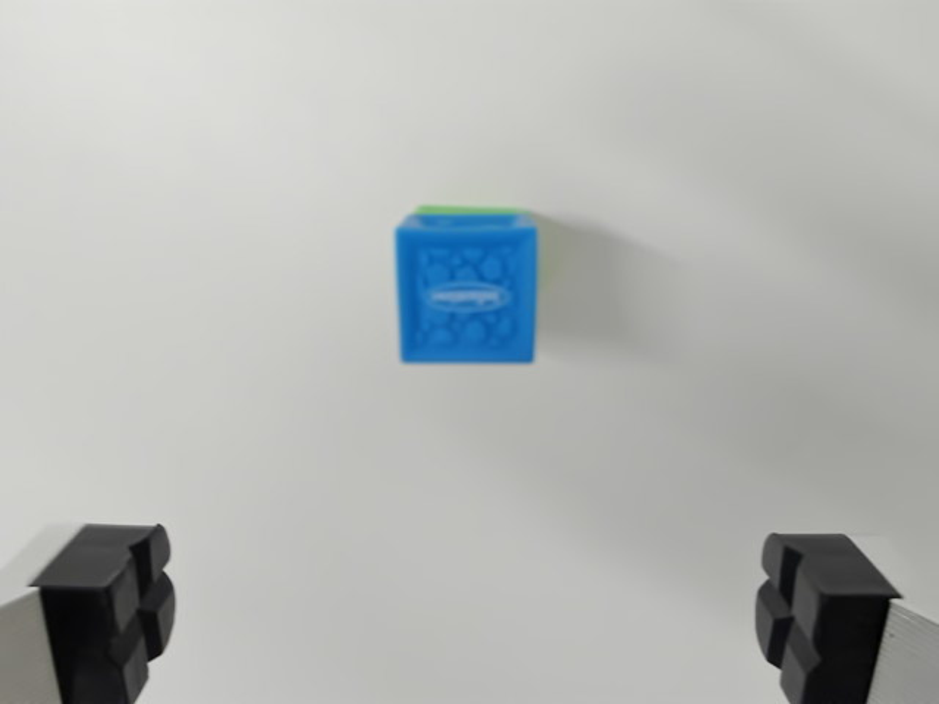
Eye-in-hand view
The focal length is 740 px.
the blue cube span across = 5.2 cm
